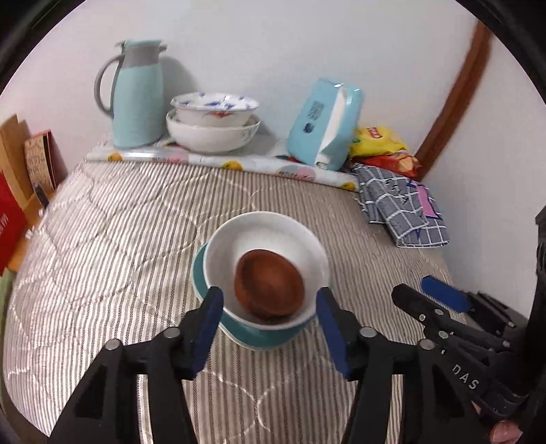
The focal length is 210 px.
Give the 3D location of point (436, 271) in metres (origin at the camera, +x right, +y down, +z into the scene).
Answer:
(0.378, 0.105, 0.372)

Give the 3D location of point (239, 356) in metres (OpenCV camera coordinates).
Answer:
(-0.036, 0.143, 0.192)

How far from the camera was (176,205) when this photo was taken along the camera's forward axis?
30.6 centimetres

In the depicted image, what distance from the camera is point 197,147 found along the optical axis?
0.35 m

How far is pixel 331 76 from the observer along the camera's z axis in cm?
43.1

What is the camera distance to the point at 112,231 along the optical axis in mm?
244

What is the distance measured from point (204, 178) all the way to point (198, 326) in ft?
1.04

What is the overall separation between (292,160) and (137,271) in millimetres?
383

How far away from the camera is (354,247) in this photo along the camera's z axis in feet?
1.12

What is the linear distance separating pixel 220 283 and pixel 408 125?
2.341 feet

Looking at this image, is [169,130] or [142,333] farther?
[169,130]

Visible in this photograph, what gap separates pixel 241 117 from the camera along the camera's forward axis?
358 millimetres

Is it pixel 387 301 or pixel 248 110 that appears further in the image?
pixel 248 110

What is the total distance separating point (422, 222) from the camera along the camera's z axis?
1.311 ft

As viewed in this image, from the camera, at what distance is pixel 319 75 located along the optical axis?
429mm

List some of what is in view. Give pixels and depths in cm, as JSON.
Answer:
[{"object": "folded checked cloth", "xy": [400, 208], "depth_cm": 36.6}, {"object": "blue tissue pack", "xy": [325, 125], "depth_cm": 38.6}, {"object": "small brown dish", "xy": [269, 284], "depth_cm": 19.9}, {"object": "white bowl", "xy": [262, 235], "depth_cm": 22.6}, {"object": "teal bowl", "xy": [252, 334], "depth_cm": 18.1}, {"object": "light blue jug", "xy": [136, 94], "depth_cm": 29.1}]

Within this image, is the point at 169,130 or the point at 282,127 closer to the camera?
the point at 169,130

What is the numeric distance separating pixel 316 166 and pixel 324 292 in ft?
1.21
